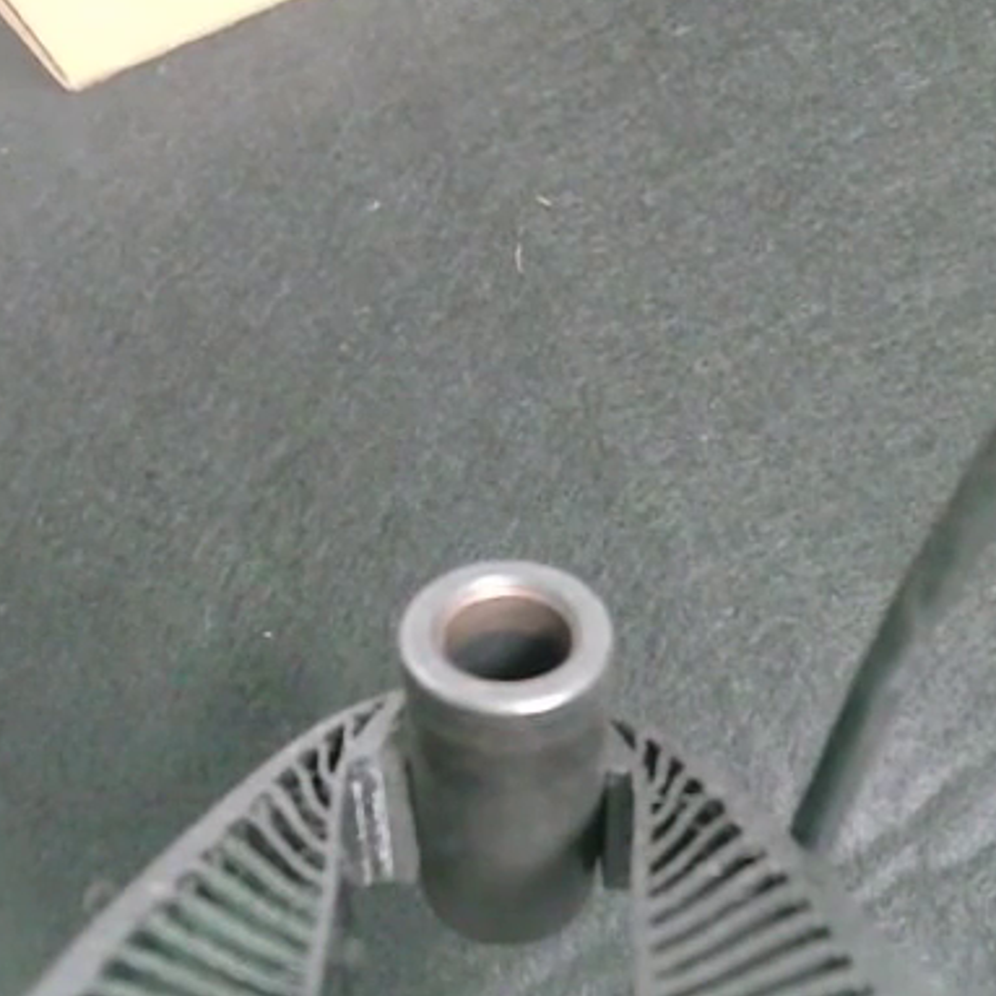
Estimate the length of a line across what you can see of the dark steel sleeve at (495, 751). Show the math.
True span ≈ 1.8 cm
Opposite edges: (409, 751), (604, 751)
Span in the image = 604 − 409 = 195 px
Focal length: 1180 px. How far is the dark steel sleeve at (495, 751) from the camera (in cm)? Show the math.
Distance from the camera = focal length × true span / span in the image = 1180 × 1.8 / 195 = 10.9 cm
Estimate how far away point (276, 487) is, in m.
0.198
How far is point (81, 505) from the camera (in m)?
0.204
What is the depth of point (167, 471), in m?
0.203
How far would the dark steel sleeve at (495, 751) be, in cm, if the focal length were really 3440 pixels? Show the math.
Distance from the camera = focal length × true span / span in the image = 3440 × 1.8 / 195 = 31.8 cm
